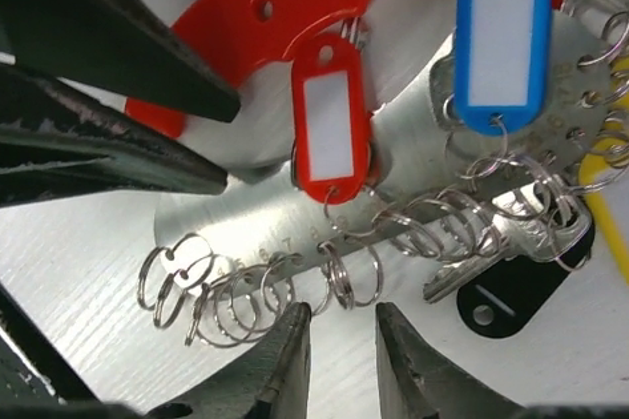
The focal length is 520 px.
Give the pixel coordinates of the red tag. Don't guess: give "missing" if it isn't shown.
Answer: (x=327, y=119)
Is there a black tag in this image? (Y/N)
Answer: Y.
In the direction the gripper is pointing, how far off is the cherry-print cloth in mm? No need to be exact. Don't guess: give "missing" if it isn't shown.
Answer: missing
